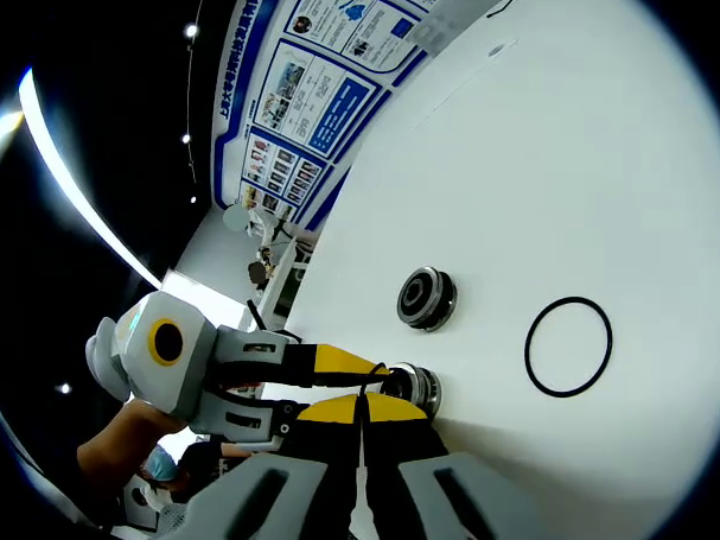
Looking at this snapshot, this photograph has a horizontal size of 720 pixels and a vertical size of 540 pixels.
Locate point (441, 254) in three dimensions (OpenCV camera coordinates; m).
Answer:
(0.065, -0.012, 0.192)

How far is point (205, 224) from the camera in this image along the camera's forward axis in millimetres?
3891

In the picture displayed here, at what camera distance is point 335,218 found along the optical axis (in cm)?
70.3

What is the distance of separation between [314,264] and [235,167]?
127.85 inches

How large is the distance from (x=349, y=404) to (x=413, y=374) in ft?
0.179

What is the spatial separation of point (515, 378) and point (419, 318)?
72mm

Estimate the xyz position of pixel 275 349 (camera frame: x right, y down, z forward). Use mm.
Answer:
(-57, 54, 158)

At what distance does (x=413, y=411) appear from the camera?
0.083 m

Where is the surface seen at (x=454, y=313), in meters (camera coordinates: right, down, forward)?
(0.061, 0.028, 0.151)

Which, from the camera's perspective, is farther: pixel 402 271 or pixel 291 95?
pixel 291 95

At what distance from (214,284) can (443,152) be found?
4.321 m

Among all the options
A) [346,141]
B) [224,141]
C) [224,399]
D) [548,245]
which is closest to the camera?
[548,245]

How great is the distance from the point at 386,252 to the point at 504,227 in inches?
6.41

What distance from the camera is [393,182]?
0.392m

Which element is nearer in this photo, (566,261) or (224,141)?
(566,261)

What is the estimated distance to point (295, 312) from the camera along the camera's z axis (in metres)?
0.606

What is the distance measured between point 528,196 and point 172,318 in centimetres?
23.1

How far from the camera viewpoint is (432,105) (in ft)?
1.333

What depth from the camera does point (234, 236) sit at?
4.044 meters

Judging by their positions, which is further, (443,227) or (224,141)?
(224,141)

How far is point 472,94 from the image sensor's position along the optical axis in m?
0.266

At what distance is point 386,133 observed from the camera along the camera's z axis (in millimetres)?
664

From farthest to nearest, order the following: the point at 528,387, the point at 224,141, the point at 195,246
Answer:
the point at 195,246
the point at 224,141
the point at 528,387
